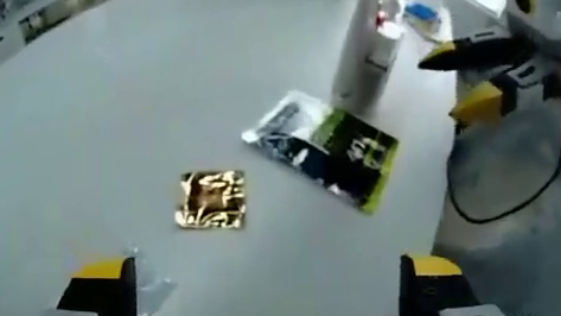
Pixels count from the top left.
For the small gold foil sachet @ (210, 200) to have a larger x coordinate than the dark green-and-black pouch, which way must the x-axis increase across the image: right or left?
Left
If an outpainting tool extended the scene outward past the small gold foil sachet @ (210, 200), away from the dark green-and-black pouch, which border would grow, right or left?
Left
